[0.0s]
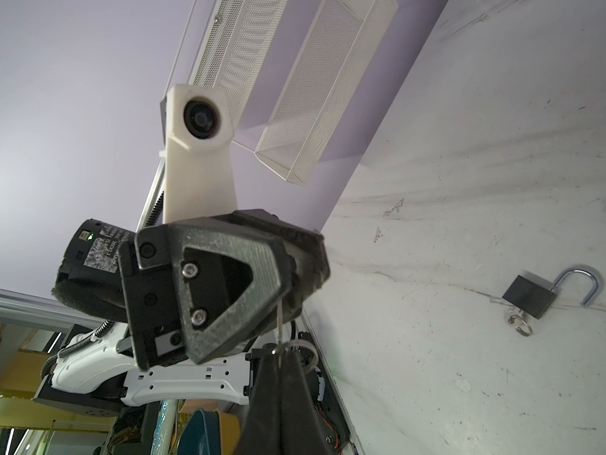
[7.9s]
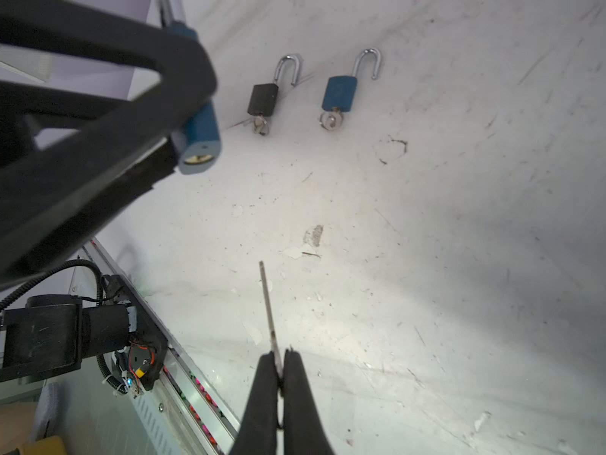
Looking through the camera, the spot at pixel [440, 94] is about 18 cm away.
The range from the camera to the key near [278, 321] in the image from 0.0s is 10 cm.
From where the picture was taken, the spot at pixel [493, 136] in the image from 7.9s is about 17 cm away.
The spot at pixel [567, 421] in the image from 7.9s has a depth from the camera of 14 cm.
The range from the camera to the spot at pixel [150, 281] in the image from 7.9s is 36 cm.
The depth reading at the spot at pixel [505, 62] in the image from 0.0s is 39 cm.
